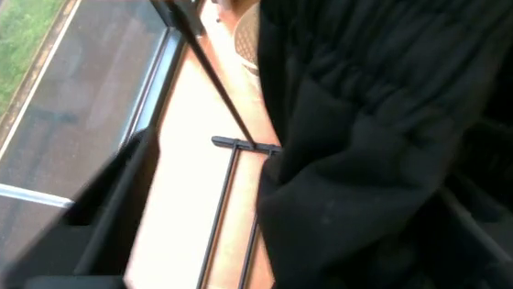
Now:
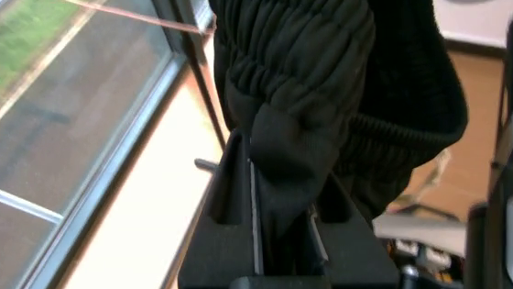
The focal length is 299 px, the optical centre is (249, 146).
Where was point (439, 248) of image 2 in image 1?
hidden
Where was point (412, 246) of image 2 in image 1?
hidden
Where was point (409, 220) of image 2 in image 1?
hidden
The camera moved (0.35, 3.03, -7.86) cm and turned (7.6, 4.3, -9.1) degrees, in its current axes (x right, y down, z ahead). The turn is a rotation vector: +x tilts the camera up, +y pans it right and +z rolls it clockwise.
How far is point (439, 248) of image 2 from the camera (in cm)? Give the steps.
Match in image 1: hidden, so can't triangulate
Estimated depth: about 88.4 cm
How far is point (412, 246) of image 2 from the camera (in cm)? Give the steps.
Match in image 1: hidden, so can't triangulate
Estimated depth: about 93.3 cm
